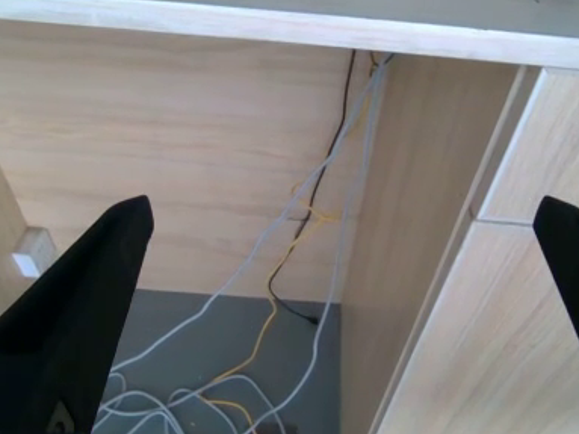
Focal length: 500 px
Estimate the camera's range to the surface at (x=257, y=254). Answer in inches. I'd estimate 45.0 in.
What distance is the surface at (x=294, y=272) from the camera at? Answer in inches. Looks like 46.1 in.
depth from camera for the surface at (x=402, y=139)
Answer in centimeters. Approximately 63.8 cm.
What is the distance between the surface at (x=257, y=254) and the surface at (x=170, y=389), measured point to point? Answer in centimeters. Straight line: 34.9 cm.
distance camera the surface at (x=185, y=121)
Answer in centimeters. About 90.9 cm.
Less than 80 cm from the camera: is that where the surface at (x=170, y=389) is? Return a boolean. False
